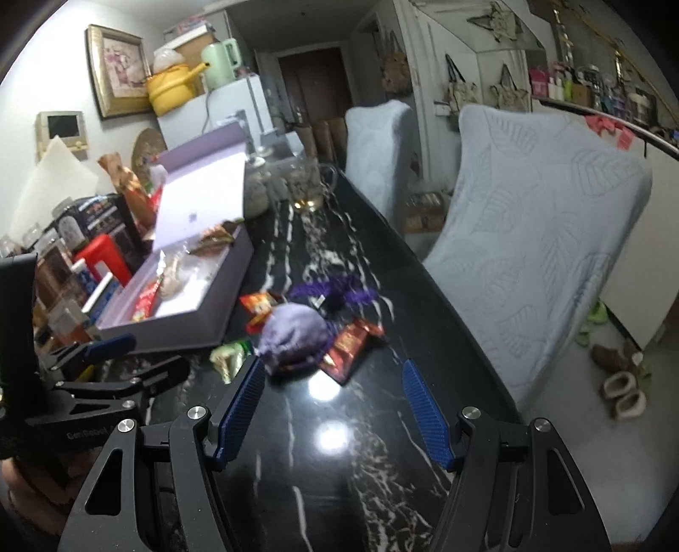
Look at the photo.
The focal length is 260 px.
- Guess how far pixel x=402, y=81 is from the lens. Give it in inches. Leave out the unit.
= 62
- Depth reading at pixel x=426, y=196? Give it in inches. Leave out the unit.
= 67
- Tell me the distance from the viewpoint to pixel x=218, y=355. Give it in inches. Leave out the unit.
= 10
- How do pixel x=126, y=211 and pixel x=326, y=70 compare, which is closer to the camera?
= pixel x=126, y=211
